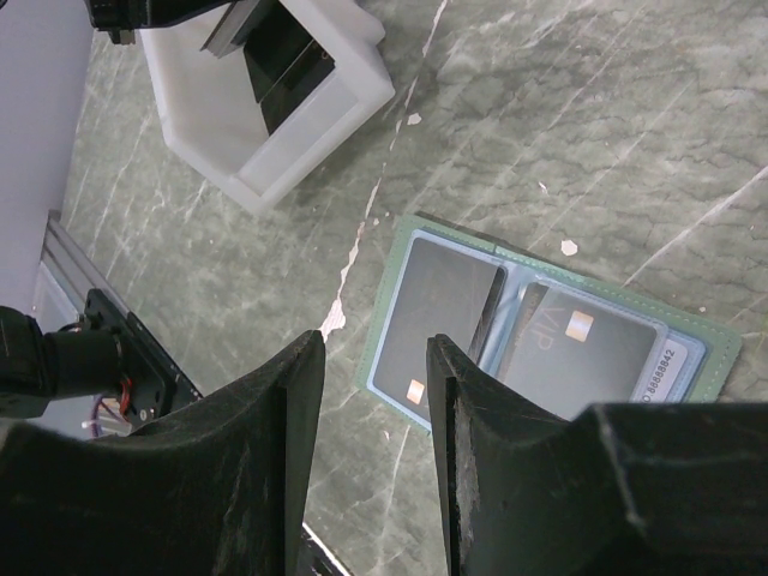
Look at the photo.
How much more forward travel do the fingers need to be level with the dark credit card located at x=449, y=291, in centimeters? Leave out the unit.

6.3

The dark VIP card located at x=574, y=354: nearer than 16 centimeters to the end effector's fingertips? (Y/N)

Y

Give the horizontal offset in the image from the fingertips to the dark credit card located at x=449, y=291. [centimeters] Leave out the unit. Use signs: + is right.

+3.1

